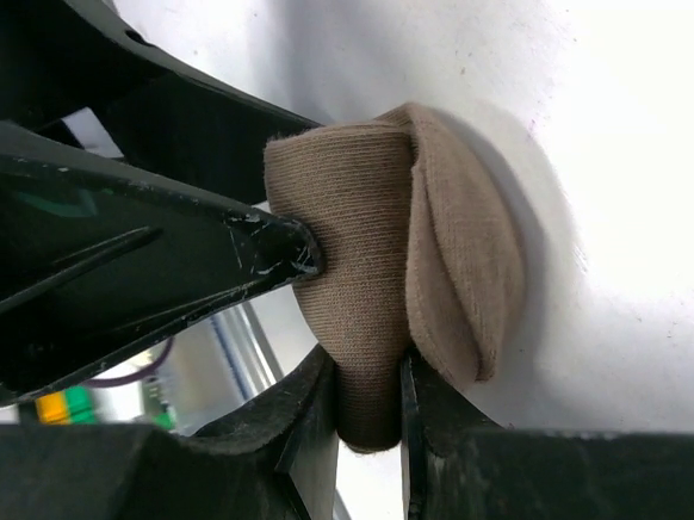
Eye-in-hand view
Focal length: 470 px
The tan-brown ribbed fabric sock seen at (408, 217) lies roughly 0.050 meters from the fingertips.
